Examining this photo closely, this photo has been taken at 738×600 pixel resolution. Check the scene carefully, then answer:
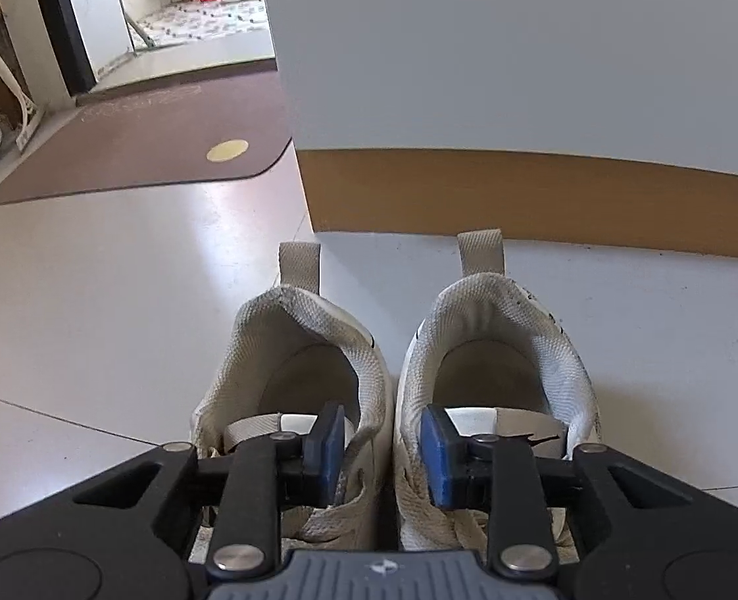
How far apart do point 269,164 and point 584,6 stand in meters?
0.385

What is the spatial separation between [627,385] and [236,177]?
0.444 meters

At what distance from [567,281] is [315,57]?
0.812 ft

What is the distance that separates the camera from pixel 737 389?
0.260 meters

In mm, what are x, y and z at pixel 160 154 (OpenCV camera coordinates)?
(-290, -200, 611)

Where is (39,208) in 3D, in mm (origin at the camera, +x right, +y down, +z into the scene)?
(-478, -132, 580)

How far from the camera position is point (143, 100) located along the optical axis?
2.683 feet

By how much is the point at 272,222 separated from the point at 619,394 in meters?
0.333

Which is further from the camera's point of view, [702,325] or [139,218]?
[139,218]

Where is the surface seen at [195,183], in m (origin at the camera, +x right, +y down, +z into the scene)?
(-0.204, -0.136, 0.533)

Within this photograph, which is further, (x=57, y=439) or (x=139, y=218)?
(x=139, y=218)

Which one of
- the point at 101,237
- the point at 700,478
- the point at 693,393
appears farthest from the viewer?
the point at 101,237

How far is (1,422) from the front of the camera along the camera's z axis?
0.320 metres

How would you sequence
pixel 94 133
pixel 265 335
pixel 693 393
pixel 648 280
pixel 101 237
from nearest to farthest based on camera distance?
pixel 265 335 < pixel 693 393 < pixel 648 280 < pixel 101 237 < pixel 94 133

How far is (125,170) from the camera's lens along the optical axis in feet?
1.962

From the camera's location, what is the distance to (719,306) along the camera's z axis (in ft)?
1.023

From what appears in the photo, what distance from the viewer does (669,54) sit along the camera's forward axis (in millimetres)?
243

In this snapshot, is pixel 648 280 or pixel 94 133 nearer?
pixel 648 280

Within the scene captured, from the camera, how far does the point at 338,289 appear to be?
375 millimetres

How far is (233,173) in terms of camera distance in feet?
1.747

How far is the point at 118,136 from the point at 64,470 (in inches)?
23.73

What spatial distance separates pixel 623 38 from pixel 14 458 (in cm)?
53.0

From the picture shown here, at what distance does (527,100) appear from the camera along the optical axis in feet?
0.974
